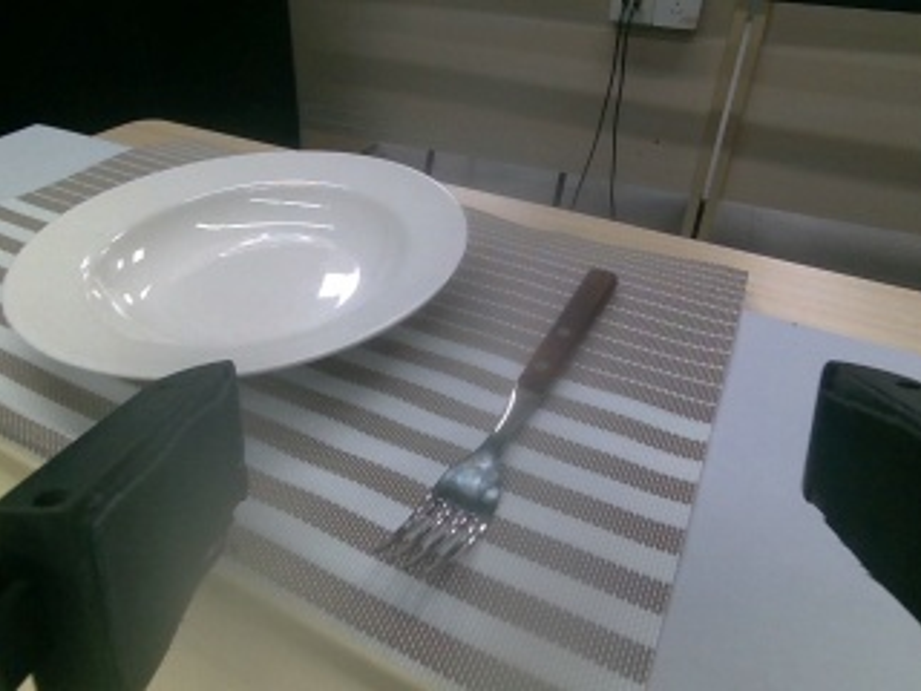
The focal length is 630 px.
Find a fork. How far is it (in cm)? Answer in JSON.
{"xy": [507, 413], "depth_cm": 25.7}
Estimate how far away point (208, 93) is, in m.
1.07
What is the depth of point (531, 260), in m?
0.35
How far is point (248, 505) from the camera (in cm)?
22.0
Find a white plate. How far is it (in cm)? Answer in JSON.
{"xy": [234, 260], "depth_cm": 34.0}
